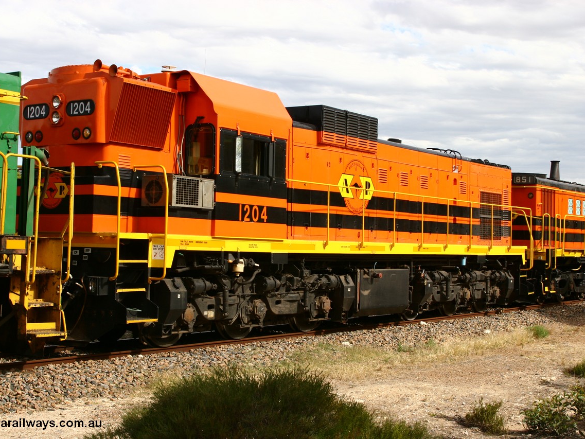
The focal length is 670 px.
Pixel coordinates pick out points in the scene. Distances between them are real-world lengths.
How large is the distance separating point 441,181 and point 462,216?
1173mm

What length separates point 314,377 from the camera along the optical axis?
6.42m

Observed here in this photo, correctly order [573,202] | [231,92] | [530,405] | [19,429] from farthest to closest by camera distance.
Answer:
[573,202] > [231,92] > [530,405] > [19,429]

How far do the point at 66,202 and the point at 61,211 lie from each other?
0.16 m

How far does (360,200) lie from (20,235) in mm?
7424

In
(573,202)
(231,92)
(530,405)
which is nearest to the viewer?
(530,405)

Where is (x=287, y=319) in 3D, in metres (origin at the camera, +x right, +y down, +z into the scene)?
(-0.10, 1.87, 12.55)

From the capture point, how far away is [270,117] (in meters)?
11.4

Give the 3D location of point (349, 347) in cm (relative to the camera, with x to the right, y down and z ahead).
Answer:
(96, 214, 1131)

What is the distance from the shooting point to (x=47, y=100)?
1003 cm

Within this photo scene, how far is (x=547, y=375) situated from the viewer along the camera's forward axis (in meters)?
9.30

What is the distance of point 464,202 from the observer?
55.1 ft

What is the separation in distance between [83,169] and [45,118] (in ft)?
3.74

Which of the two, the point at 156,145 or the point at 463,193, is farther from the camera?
the point at 463,193

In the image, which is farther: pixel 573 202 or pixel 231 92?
pixel 573 202

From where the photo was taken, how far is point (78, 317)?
9.55m

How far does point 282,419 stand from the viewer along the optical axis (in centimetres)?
539

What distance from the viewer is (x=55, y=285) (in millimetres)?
8297

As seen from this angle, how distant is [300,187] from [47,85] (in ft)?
15.4

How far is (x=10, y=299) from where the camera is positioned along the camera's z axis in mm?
7954

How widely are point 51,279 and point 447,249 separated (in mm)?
9793

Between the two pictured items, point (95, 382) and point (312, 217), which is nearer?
point (95, 382)

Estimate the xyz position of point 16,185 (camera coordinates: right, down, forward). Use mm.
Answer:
(-3393, -418, 8242)
